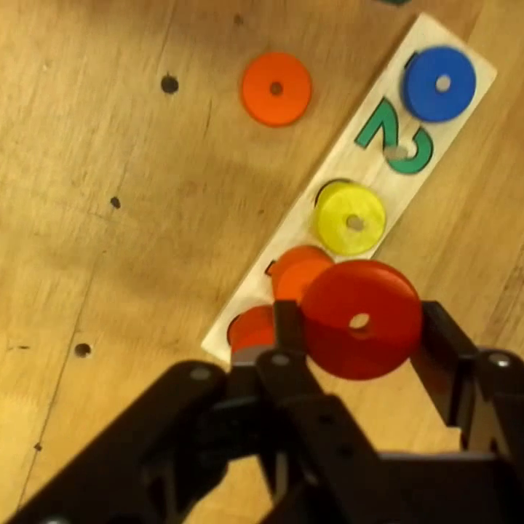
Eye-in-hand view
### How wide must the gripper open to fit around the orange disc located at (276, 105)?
0.037 meters

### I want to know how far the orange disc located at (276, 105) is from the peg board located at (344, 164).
0.049 meters

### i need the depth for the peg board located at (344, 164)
0.291 meters

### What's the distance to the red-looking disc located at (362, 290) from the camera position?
0.156 meters

